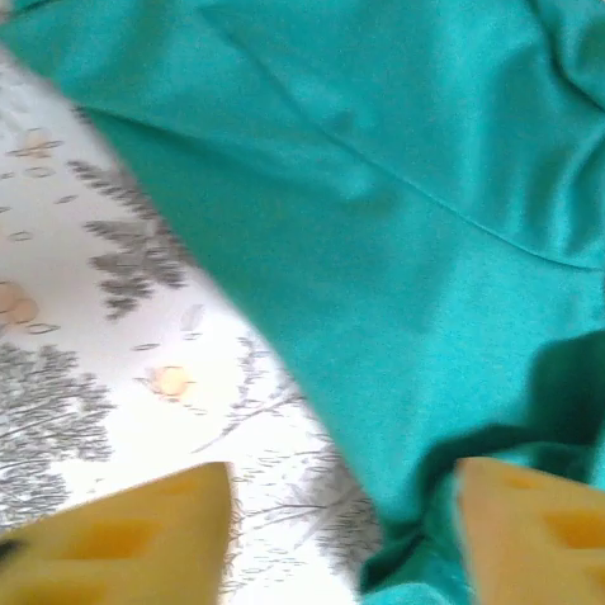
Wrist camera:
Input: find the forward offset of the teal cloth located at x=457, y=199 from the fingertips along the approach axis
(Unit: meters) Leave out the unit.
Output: 0.086
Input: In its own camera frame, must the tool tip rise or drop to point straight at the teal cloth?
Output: up
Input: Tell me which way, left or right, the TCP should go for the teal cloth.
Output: right
